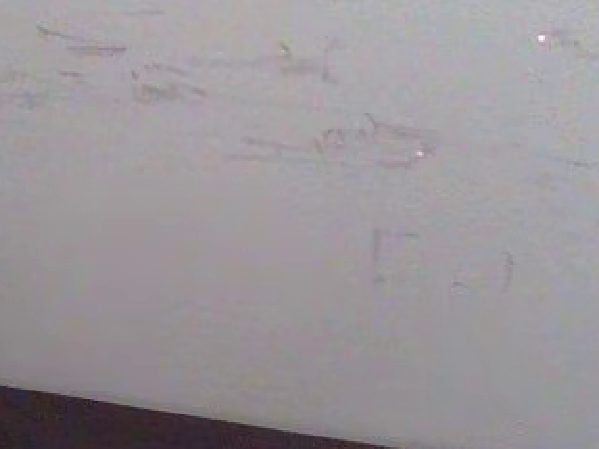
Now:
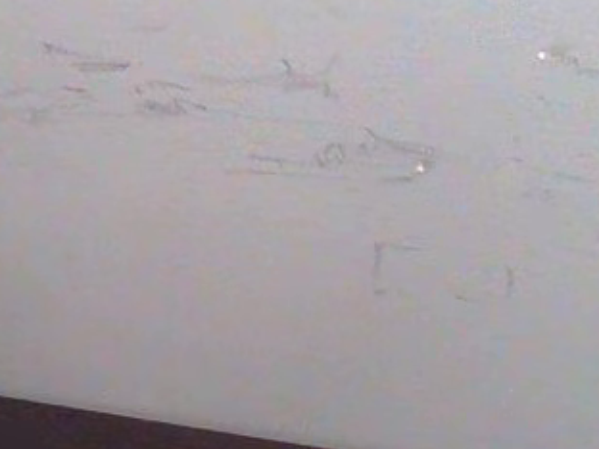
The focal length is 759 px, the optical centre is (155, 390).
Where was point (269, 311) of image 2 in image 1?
[267, 299]
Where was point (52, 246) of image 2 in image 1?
[48, 233]
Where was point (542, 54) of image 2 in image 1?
[542, 37]
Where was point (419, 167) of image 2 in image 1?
[418, 153]
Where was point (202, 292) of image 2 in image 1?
[199, 280]
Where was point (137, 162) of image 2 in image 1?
[133, 147]
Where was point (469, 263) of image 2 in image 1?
[468, 250]
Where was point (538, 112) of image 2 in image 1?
[539, 96]
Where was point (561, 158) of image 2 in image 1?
[562, 143]
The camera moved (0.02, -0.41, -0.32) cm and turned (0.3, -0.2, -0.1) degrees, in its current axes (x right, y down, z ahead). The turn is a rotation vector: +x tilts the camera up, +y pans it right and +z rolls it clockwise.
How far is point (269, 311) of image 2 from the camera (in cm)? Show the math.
Match in image 1: (267, 299)
Lens distortion: small
Without the rotation = (267, 299) rotated by (-0.3, 0.2, 0.1) degrees = (270, 303)
Disparity in y = 303 - 311 = -8 px, too small to triangulate
Depth ~ 38.2 cm
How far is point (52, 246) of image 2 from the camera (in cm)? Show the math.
Match in image 1: (48, 233)
Lens distortion: small
Without the rotation = (48, 233) rotated by (-0.3, 0.2, 0.1) degrees = (51, 237)
Disparity in y = 237 - 246 = -9 px, too small to triangulate
Depth ~ 38.3 cm
